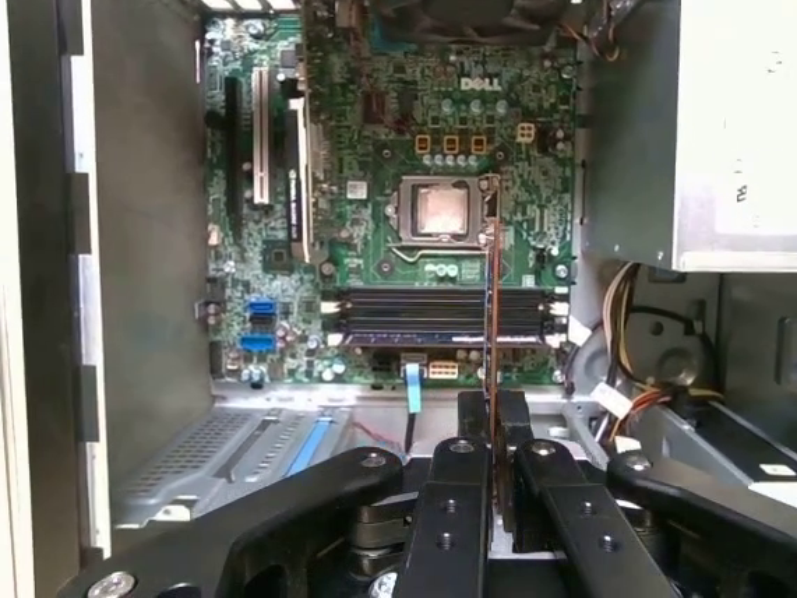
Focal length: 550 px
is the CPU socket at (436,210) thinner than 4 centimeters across no
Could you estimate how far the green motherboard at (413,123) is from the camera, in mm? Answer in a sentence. The depth of the green motherboard at (413,123) is 364 millimeters.
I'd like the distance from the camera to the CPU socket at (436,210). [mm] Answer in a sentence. The z-distance from the camera to the CPU socket at (436,210) is 364 millimeters.
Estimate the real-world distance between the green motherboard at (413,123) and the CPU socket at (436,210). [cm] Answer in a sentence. The vector from the green motherboard at (413,123) to the CPU socket at (436,210) has a length of 5.9 centimeters.
